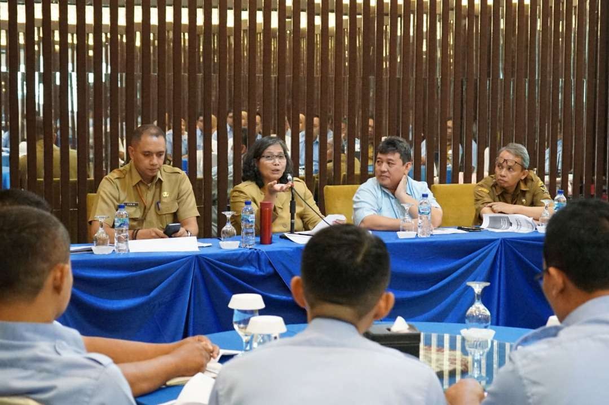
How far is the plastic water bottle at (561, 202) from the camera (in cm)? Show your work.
Edges: (558, 189), (558, 211)
Actual size ≈ 13.8 cm
Apparent size = 211 - 189 = 22 px
Focal length ≈ 750 px
Distance from the camera = focal length × actual size / apparent size = 750 × 13.8 / 22 = 470.5 cm
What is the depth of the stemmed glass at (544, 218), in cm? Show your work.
Edges: (548, 199), (543, 233)
Actual size ≈ 20.2 cm
Apparent size = √((548 - 543)² + (233 - 199)²) = 34 px
Distance from the camera = focal length × actual size / apparent size = 750 × 20.2 / 34 = 445.6 cm
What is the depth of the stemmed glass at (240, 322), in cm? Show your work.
Edges: (261, 295), (243, 347)
Actual size ≈ 15.6 cm
Apparent size = √((261 - 243)² + (347 - 295)²) = 55 px
Distance from the camera = focal length × actual size / apparent size = 750 × 15.6 / 55 = 212.7 cm
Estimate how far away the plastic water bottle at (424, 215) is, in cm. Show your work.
Edges: (425, 193), (424, 237)
Actual size ≈ 24.3 cm
Apparent size = √((425 - 424)² + (237 - 193)²) = 44 px
Distance from the camera = focal length × actual size / apparent size = 750 × 24.3 / 44 = 414.2 cm
